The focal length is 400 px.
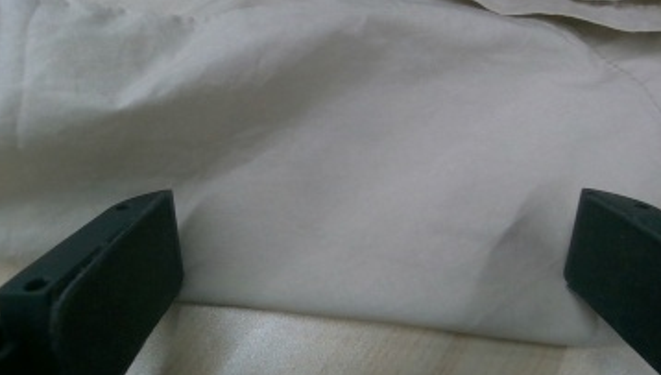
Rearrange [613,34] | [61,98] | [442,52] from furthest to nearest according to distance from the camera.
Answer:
[613,34] → [442,52] → [61,98]

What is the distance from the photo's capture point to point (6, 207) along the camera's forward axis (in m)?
0.090

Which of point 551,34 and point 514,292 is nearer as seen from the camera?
point 514,292

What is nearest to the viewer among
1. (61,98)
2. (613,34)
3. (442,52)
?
(61,98)

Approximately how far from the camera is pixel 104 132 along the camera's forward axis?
0.085 metres

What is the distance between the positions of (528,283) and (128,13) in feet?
0.365

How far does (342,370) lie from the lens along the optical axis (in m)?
0.086

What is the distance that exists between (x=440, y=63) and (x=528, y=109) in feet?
0.090

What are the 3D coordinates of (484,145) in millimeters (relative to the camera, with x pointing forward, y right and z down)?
(98, 38, -10)

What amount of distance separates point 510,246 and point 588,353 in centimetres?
2.7

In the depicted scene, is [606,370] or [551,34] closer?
[606,370]

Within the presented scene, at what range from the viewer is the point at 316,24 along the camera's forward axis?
100 millimetres

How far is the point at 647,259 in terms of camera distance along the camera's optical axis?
6.5cm

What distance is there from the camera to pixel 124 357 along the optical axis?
66 millimetres

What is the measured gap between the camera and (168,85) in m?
0.086

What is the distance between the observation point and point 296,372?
0.281 feet

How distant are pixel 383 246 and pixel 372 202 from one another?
0.45 inches

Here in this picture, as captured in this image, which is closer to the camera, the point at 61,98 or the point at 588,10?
the point at 61,98

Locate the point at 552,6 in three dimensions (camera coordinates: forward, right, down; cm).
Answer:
(12.8, 7.3, -5.9)

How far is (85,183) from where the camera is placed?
3.56 inches

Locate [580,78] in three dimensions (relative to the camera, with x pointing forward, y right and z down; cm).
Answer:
(11.5, 7.3, -3.2)

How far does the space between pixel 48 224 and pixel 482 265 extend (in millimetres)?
97

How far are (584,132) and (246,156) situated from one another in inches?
3.57
